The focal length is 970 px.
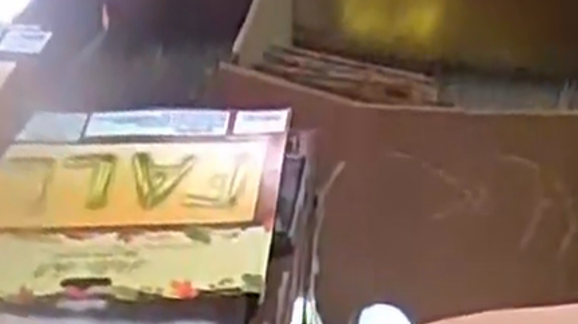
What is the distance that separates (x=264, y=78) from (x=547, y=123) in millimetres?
278

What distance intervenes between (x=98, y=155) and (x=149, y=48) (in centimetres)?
95.3

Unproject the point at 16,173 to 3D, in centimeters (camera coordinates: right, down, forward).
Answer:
(-16.5, 0.7, 57.7)

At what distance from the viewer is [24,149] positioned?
0.592 meters

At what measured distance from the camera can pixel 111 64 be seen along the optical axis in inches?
60.70

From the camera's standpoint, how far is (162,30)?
5.007 ft

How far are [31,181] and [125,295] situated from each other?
0.119m

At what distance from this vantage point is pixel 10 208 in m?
0.557

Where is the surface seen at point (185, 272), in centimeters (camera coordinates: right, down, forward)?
(-5.4, 5.8, 50.2)

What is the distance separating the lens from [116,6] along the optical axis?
1500 millimetres

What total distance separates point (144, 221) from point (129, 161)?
0.057 meters

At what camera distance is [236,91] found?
98.5 centimetres

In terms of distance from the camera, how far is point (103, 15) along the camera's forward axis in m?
1.510

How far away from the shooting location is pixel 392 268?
1.076m

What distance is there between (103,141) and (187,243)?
0.113 m

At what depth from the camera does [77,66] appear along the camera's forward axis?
1535mm

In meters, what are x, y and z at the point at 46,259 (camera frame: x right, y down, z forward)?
(-0.134, 0.054, 0.527)
